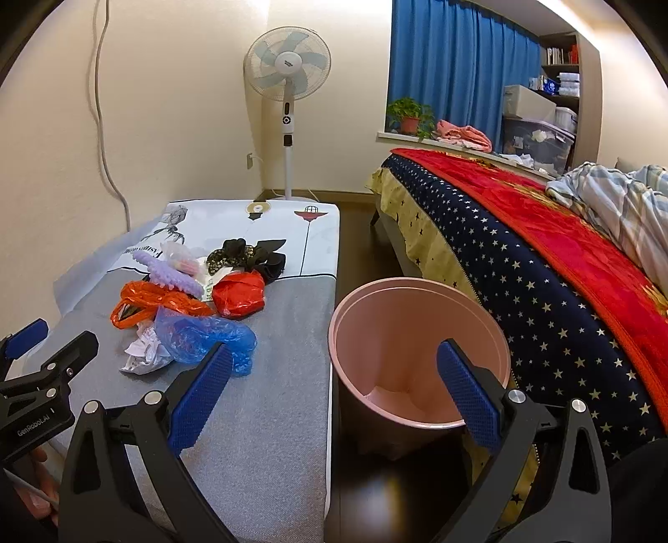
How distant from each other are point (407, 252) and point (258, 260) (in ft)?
1.452

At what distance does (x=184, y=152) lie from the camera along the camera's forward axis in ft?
2.089

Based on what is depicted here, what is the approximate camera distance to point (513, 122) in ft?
5.265

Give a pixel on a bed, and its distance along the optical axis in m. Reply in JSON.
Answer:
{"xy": [543, 267], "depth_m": 0.240}

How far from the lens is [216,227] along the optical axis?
53.6 centimetres

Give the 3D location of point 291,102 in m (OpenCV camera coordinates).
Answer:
(-0.227, -0.925, 1.139)

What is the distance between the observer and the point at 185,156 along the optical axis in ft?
2.143

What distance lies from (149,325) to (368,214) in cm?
145.5

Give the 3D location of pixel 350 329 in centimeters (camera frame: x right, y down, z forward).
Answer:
(2.5, 8.0, 36.9)

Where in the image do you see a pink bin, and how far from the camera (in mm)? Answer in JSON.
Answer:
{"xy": [418, 301], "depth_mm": 406}

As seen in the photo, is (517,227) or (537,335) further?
(517,227)

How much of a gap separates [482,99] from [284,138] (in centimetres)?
192.2

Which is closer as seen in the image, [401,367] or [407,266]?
[401,367]

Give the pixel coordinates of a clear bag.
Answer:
(182, 255)

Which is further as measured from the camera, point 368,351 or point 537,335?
point 368,351

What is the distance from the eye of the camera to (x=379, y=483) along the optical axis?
0.367 m

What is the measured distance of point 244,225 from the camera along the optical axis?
0.543 meters

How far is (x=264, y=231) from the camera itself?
1.693ft

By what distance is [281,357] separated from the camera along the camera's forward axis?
0.262 metres

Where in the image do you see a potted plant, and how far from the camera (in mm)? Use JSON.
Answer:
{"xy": [409, 113], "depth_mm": 1487}

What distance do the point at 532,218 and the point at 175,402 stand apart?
0.489 m
